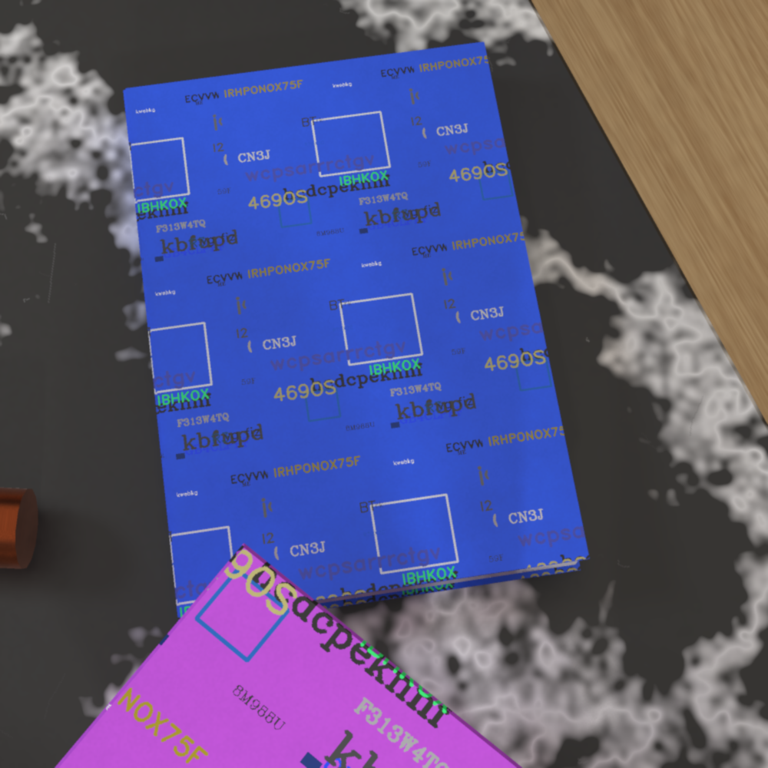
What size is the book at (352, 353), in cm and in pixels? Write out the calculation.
Physical size: about 19.7 cm
Edge pixels: (315, 64), (385, 599)
Size in the image = sqrt((385 - 315)^2 + (599 - 64)^2) = 540 px
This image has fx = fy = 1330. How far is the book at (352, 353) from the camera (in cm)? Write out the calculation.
Distance from the camera = focal length * physical size / size in the image = 1330 * 19.7 / 540 = 48.5 cm
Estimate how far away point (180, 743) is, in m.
0.263
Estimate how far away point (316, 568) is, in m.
0.432
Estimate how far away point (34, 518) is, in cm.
45.2
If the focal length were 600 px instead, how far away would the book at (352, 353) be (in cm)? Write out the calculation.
Distance from the camera = focal length * physical size / size in the image = 600 * 19.7 / 540 = 21.9 cm
